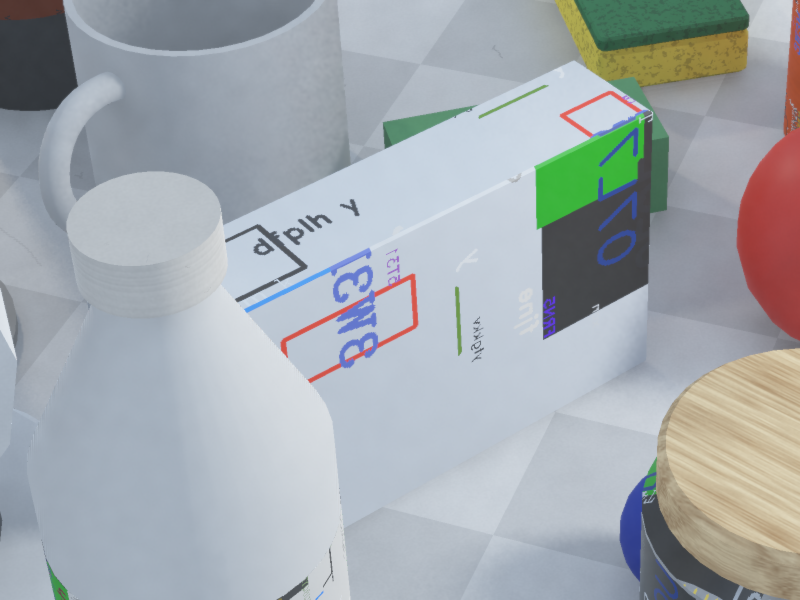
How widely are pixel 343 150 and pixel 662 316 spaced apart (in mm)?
128

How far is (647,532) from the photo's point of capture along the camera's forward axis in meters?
0.51

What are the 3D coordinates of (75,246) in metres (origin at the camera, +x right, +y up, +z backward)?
(-0.062, 0.010, -0.415)

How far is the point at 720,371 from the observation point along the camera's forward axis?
1.709 feet

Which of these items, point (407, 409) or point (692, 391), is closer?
point (692, 391)

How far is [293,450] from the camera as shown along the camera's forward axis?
444 mm

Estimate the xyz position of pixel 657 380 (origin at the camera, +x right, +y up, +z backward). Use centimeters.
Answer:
(8.0, -2.5, -67.7)

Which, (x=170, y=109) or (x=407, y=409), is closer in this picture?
(x=407, y=409)

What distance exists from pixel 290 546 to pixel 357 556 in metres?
0.18

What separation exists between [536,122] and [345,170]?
5.8cm

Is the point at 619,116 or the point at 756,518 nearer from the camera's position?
the point at 756,518

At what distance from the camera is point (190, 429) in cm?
42.9

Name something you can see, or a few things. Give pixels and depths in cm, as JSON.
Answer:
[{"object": "bottle", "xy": [179, 422], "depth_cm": 42.8}, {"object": "mug", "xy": [202, 100], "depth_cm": 69.3}]

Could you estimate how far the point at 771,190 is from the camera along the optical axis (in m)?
0.65

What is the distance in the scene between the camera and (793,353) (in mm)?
525

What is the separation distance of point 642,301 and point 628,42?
15.1cm

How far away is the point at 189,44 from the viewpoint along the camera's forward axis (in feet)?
2.56

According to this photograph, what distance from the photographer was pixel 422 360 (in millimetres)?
617
